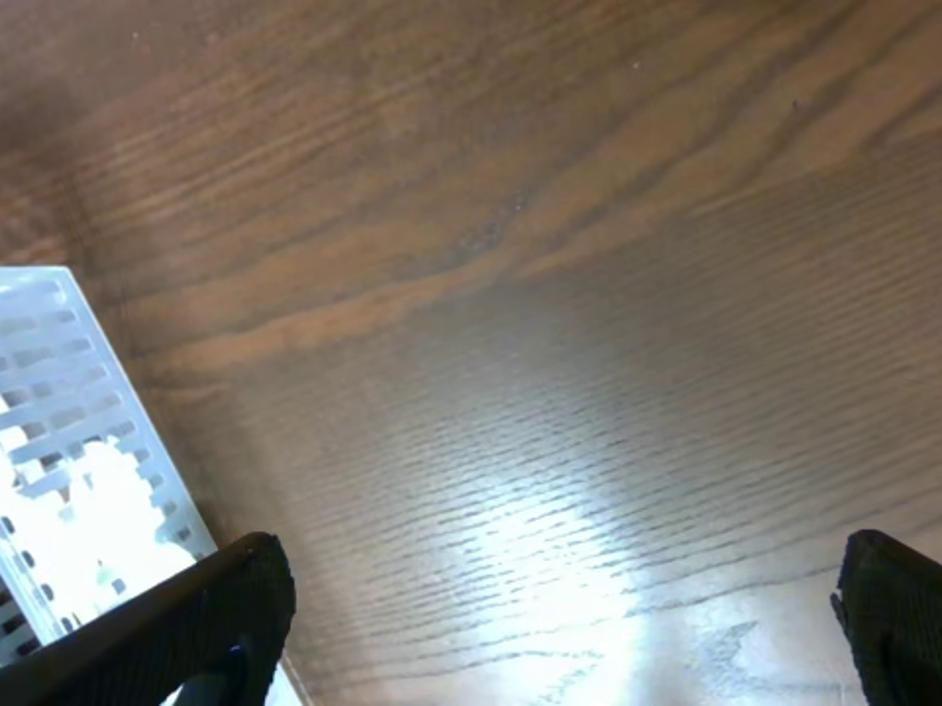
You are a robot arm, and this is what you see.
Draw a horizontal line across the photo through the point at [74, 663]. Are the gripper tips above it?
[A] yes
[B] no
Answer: A
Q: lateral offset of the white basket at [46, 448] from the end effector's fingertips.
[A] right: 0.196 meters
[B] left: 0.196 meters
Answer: B
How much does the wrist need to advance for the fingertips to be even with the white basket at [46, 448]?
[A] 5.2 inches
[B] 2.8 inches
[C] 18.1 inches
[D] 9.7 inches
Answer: A
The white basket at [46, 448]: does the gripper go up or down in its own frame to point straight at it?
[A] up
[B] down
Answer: B
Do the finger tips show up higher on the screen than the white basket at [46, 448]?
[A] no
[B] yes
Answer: A
